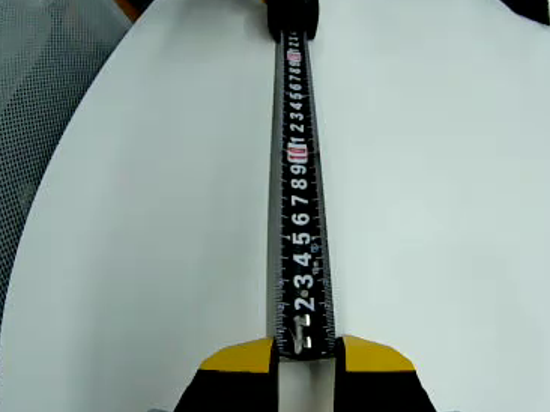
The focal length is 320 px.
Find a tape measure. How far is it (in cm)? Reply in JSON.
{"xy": [305, 333], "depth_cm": 11.6}
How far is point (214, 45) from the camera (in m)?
0.264
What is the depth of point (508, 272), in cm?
14.7
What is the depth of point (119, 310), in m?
0.131
